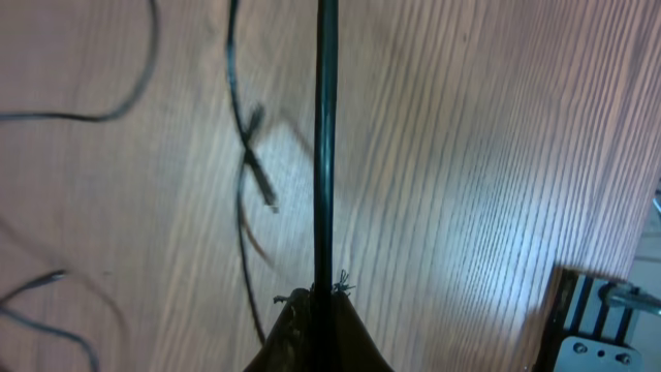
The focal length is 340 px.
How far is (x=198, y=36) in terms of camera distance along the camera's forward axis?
12.06 inches

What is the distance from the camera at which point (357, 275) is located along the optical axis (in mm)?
318

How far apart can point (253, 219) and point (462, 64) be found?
0.24 m

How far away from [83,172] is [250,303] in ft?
0.68

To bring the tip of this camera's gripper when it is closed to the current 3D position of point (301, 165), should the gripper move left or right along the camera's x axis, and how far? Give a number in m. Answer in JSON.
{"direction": "left", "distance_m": 0.024}

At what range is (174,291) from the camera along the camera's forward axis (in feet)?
1.07

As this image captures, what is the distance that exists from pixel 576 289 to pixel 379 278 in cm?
17.3

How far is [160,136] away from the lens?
315 millimetres

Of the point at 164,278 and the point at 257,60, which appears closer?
the point at 257,60

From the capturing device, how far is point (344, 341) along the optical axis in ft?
0.21

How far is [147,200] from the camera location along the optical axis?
0.32 meters

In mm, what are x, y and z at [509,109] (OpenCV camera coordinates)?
(164, -68, 300)

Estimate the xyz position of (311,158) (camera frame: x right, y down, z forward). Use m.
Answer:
(-0.015, -0.024, 0.310)

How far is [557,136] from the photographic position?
0.30 metres

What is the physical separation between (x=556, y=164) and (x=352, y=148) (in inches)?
7.31

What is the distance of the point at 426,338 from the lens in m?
0.32

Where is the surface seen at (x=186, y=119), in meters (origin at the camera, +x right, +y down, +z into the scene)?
(-0.132, -0.061, 0.313)

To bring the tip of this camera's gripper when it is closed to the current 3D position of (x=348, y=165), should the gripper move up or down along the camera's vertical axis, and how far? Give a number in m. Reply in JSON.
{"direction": "up", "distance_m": 0.052}

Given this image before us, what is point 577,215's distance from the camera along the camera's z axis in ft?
1.00

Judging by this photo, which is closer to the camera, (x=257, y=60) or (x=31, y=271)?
(x=257, y=60)

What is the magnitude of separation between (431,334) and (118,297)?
12.18 inches

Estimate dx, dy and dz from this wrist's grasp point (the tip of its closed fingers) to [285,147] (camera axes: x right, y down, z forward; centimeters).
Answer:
(-3.9, -6.9, 21.6)

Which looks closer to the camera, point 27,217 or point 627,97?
point 627,97

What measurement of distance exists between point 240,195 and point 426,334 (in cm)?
22.2

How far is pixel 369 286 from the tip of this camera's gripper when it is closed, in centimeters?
23.6
